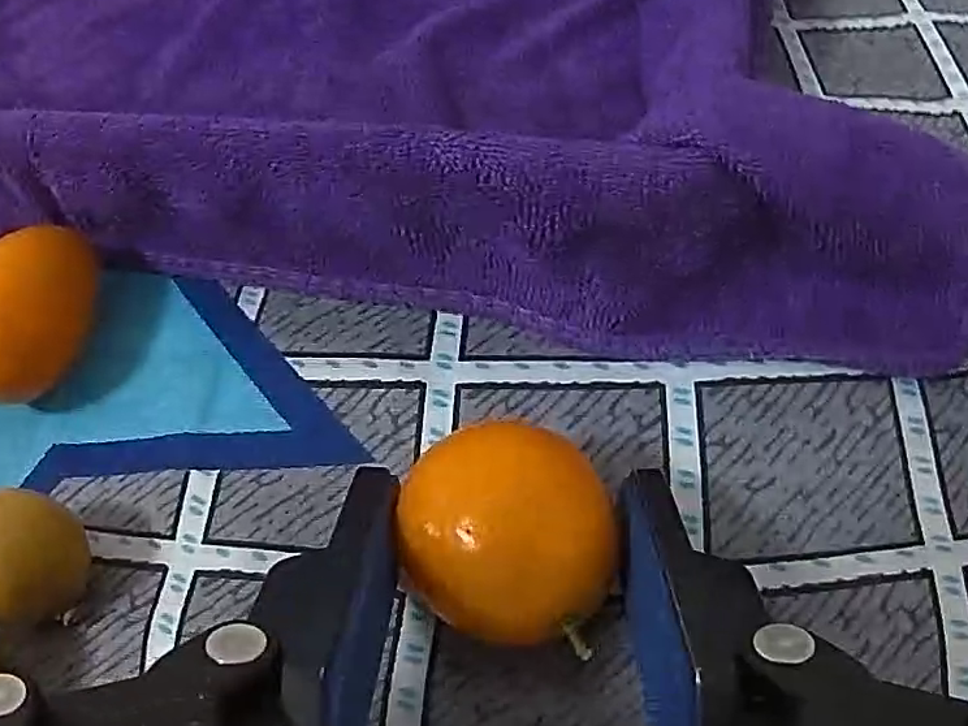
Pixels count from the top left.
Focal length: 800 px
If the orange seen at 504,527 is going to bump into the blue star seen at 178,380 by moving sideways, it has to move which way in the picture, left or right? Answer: left
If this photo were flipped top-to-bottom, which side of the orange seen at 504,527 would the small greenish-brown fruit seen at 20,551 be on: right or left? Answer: left
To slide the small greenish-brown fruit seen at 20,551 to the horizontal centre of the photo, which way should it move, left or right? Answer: right
